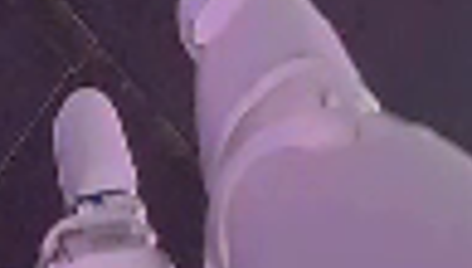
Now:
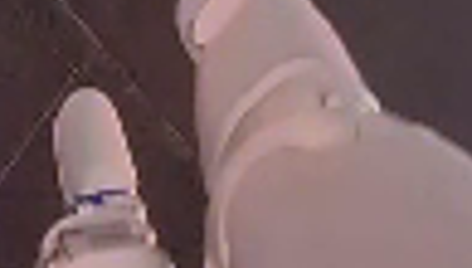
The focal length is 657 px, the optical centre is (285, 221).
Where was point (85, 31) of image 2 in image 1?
[82, 28]
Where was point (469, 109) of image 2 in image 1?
[465, 106]
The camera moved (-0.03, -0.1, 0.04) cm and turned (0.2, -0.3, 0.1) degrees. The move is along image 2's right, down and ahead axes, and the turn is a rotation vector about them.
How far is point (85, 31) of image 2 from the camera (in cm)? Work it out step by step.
Match in image 1: (82, 28)
Lens distortion: too large to triangulate
Depth ≈ 102.4 cm
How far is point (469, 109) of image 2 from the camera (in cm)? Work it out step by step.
Match in image 1: (465, 106)
Lens distortion: too large to triangulate
Depth ≈ 110.2 cm
